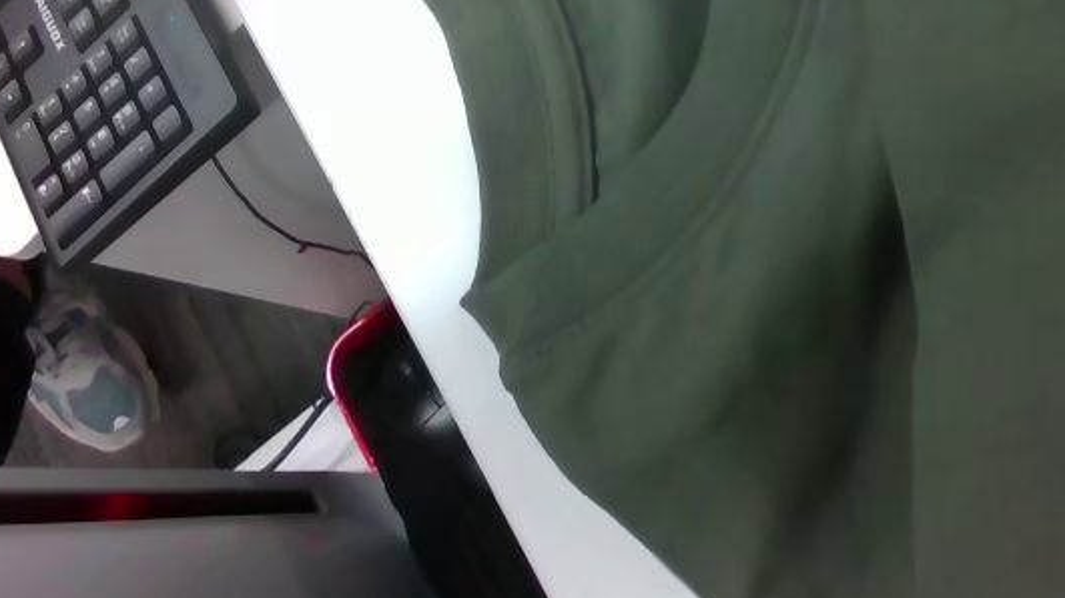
what length is the shoe at x=87, y=376
In inches, please.
5.6

distance camera the black keyboard at x=67, y=27
In inches, please.
23.3

depth from camera for the shoe at x=87, y=376
In inches, please.
43.8

